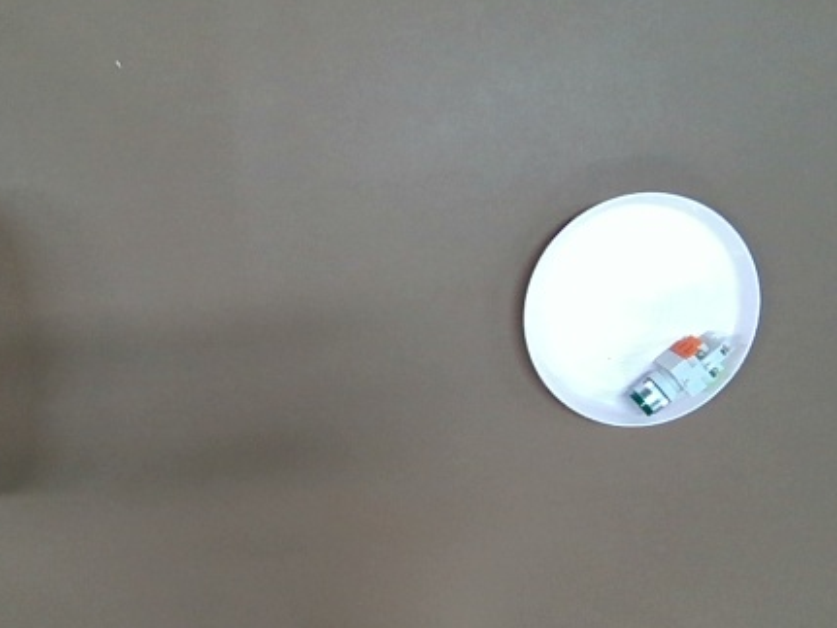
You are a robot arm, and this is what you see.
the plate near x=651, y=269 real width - 18.5 cm
